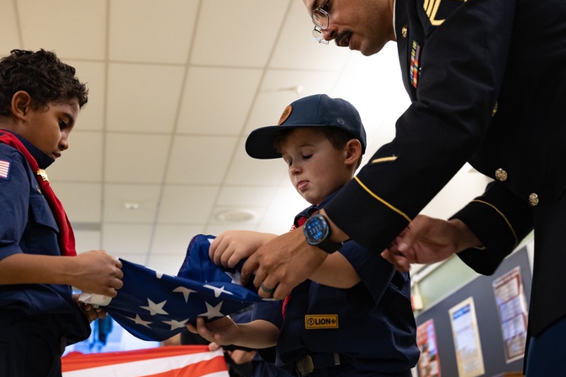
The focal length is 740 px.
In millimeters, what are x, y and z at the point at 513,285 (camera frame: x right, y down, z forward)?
(1886, 796, 6153)

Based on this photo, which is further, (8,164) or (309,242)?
(8,164)

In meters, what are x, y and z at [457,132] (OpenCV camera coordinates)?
(0.29, -0.09, 1.23)

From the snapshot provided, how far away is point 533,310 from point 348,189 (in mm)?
357

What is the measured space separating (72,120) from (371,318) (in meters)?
0.97

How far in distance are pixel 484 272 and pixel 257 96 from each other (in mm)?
4388

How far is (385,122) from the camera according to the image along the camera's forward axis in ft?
20.9

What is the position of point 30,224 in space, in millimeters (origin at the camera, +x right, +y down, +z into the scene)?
(-587, 84, 1692)

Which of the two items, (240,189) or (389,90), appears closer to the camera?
(389,90)

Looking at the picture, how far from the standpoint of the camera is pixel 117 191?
24.6 ft

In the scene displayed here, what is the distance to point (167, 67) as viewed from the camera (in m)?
5.41

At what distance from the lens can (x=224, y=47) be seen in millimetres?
5193

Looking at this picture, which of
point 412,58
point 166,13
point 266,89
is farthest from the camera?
point 266,89

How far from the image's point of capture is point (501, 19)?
131 cm

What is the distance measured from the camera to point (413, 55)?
150 cm

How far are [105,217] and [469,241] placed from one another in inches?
275

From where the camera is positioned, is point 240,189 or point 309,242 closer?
point 309,242

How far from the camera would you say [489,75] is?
126 centimetres

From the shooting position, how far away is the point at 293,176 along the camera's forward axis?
79.1 inches

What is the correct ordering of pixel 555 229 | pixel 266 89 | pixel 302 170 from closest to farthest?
pixel 555 229
pixel 302 170
pixel 266 89

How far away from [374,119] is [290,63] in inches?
48.0

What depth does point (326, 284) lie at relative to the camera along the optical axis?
162 cm

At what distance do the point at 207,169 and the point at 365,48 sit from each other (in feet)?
17.7
